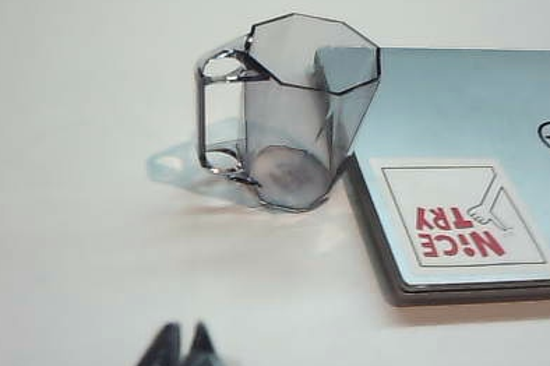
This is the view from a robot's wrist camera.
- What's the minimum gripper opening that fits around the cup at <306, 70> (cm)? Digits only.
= 9.8
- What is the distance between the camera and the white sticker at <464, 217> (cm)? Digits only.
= 38.4
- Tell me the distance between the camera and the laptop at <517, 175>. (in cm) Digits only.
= 41.9
